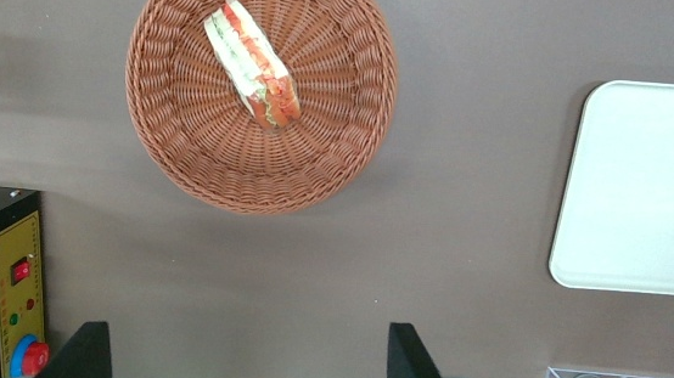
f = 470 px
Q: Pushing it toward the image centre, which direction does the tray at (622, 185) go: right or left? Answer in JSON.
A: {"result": "left"}
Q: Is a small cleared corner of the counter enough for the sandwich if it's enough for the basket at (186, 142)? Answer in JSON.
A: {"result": "yes"}
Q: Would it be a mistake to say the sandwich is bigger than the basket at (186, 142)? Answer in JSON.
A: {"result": "yes"}
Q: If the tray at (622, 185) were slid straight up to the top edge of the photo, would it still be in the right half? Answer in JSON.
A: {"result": "yes"}
